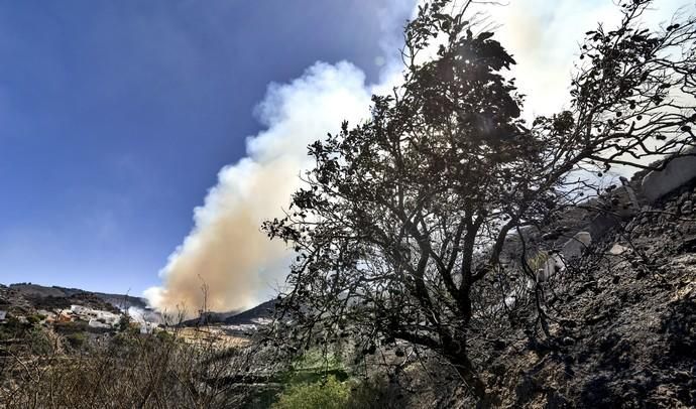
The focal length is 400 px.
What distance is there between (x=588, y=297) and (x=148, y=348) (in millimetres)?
6952

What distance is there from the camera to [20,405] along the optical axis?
4.84m

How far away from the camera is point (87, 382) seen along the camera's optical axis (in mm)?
6070

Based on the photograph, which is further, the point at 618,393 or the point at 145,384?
the point at 145,384

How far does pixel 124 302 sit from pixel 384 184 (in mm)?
5691

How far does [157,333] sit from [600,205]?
766 cm

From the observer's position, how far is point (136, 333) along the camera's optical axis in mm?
8273

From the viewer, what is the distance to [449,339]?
16.3ft

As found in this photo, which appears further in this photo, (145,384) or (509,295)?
(509,295)

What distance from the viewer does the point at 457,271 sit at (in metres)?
6.57

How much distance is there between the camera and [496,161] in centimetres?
426

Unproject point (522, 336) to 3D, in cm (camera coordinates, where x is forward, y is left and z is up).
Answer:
(557, -241, -184)

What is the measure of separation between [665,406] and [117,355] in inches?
360

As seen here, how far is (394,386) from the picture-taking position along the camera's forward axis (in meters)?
8.45

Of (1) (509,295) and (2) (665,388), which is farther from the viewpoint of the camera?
(1) (509,295)

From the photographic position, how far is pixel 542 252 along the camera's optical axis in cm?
538

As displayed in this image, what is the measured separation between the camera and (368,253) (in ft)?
20.5

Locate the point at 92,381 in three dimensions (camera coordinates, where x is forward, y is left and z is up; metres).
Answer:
(5.93, 3.78, -2.61)

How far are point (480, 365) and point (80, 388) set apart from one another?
5.91m

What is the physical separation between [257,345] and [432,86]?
3.85 metres

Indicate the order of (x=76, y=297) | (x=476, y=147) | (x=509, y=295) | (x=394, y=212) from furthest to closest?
(x=76, y=297) > (x=509, y=295) > (x=394, y=212) > (x=476, y=147)

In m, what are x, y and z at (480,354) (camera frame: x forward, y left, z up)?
(5.47, -1.81, -2.04)

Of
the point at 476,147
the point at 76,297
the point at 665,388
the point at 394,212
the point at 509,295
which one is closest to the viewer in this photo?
the point at 665,388
